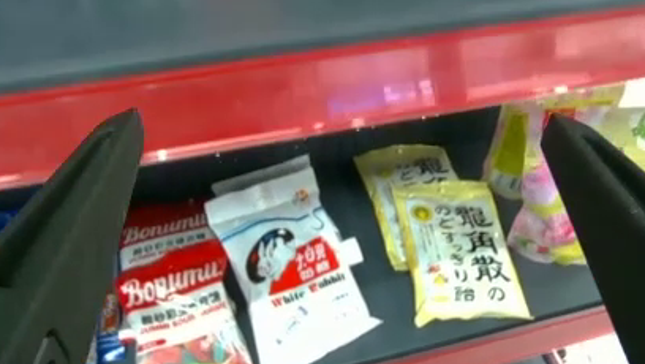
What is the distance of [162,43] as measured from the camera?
24.0cm

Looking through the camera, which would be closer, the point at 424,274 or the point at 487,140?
the point at 424,274

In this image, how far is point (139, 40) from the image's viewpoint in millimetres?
243

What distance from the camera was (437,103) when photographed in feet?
0.859

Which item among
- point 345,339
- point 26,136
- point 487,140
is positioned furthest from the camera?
point 487,140

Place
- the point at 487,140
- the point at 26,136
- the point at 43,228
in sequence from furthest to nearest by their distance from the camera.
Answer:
the point at 487,140
the point at 26,136
the point at 43,228

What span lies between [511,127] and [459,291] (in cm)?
20.5

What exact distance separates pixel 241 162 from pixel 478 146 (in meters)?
0.355

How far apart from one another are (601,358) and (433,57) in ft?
3.550

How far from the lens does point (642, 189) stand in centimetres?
10.4

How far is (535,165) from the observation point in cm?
57.5

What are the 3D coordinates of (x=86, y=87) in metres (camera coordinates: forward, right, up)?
(0.225, -0.105, 0.042)

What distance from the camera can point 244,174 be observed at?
2.328 ft

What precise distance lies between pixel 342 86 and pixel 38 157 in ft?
0.470

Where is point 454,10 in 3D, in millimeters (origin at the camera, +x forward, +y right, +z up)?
(258, 67, 87)

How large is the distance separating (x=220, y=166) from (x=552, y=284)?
0.444 meters

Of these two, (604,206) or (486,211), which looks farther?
(486,211)

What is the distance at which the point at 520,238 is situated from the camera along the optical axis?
654 millimetres

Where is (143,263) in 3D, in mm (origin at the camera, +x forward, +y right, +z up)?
(607, -210, -95)

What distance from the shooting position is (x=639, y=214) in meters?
0.097

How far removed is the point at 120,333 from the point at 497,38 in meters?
0.499

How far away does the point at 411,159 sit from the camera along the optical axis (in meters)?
0.742

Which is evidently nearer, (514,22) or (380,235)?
(514,22)
